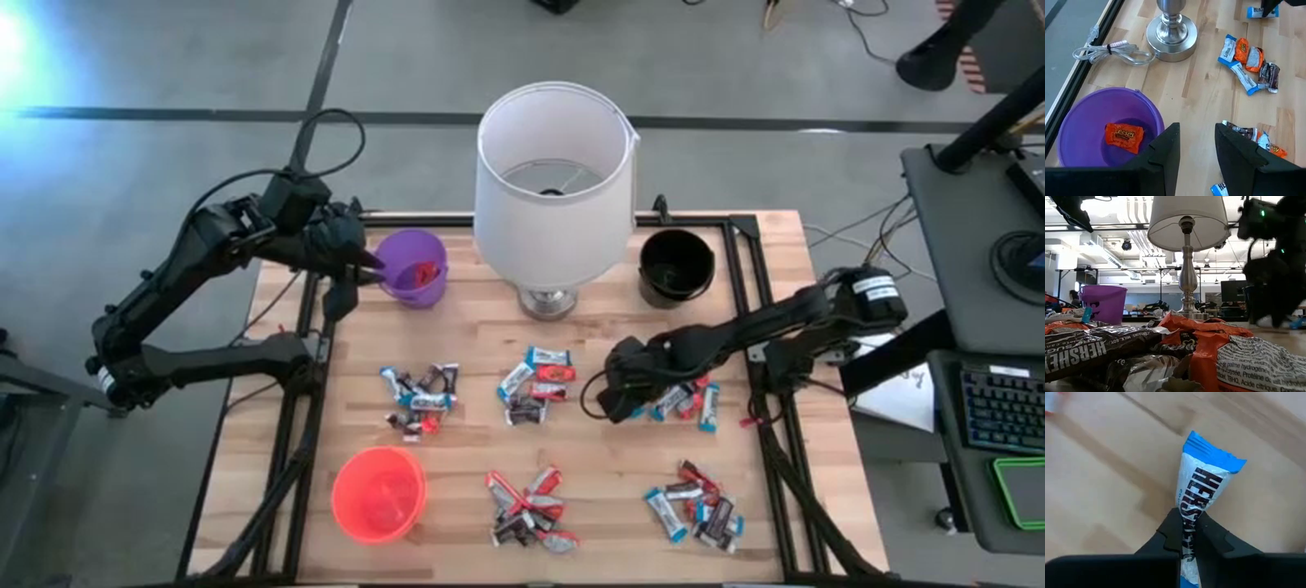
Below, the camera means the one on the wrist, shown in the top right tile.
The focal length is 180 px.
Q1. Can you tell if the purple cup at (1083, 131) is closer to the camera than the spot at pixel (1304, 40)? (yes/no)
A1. yes

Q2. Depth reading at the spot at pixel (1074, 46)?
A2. 58.8 inches

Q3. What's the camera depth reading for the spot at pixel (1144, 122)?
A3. 14.7 inches

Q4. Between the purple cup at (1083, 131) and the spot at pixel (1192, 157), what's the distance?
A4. 8.2 inches

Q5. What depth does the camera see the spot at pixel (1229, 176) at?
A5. 3.2 inches

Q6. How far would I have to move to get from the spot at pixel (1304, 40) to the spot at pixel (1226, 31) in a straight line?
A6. 8.7 inches

